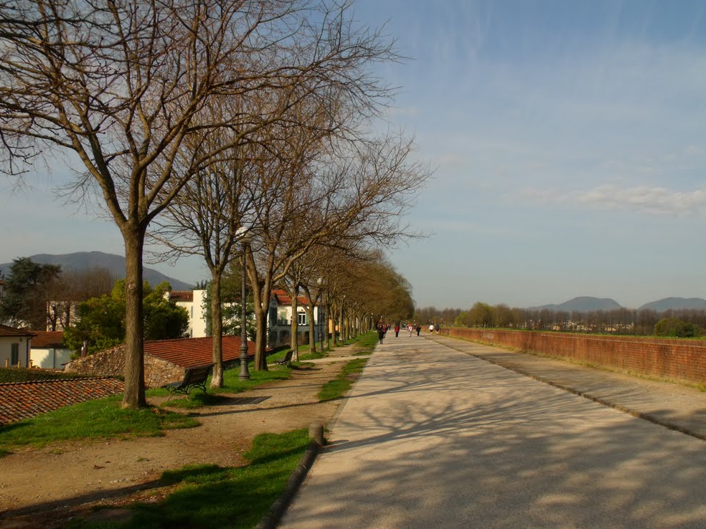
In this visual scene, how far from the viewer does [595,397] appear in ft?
48.6

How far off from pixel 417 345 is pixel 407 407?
36.9 metres

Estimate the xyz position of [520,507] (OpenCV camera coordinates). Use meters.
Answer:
(1.52, 2.20, 6.12)

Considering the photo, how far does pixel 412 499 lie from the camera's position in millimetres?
6438

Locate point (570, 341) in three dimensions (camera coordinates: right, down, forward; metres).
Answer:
(8.93, 3.16, 27.70)

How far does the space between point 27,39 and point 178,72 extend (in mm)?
3685

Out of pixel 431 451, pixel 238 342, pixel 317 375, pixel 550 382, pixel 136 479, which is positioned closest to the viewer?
pixel 136 479

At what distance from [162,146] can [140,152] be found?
4.34 feet

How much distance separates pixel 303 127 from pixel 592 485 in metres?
6.41

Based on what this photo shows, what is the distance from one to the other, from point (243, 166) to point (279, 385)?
21.9 feet

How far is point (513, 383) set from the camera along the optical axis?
748 inches

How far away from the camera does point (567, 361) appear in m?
27.6

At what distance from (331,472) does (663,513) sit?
11.5 ft

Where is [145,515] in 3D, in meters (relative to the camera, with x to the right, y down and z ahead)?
(-1.74, 2.10, 5.65)

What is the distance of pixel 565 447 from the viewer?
9.04 metres

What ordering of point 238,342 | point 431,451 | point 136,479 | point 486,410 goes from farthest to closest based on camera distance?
1. point 238,342
2. point 486,410
3. point 431,451
4. point 136,479

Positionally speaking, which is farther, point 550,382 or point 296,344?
point 296,344

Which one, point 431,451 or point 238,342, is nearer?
point 431,451

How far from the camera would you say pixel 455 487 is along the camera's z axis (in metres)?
6.92

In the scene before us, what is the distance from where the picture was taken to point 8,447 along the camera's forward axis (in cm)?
915

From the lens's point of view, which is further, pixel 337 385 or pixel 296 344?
pixel 296 344

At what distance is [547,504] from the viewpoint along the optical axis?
6.17 metres

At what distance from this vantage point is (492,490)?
678 centimetres
